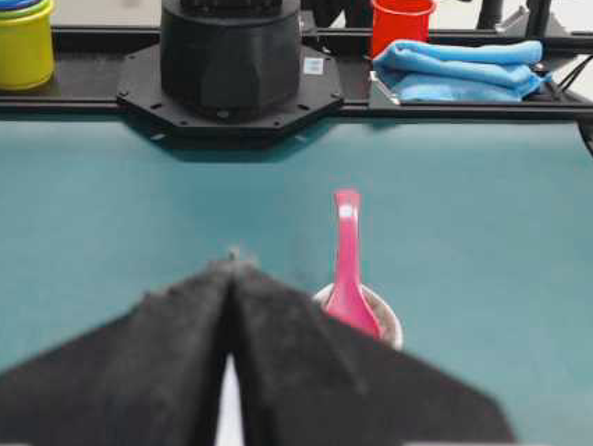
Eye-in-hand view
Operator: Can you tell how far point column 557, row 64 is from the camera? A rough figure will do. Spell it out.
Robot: one thousand eighty-one millimetres
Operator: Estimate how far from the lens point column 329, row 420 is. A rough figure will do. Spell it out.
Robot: sixty-eight millimetres
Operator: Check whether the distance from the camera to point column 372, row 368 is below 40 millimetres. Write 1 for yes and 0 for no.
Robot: 0
